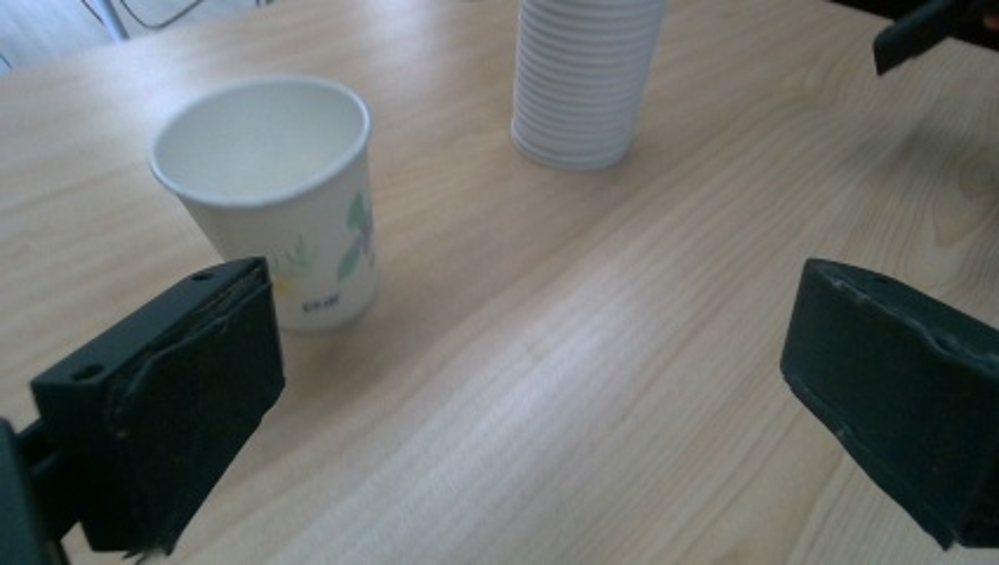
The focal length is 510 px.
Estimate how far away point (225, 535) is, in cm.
16.1
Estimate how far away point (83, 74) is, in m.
0.344
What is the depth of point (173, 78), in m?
0.344
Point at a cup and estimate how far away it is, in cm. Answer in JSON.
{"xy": [257, 158], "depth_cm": 20.8}
